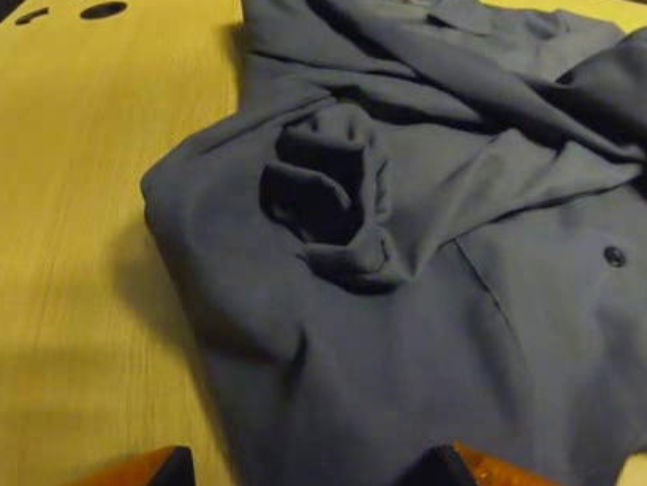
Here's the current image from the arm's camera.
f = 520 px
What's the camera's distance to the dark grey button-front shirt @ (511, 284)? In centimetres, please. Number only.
21.4

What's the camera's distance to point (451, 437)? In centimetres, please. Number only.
16.5

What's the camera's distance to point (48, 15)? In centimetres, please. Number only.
47.3

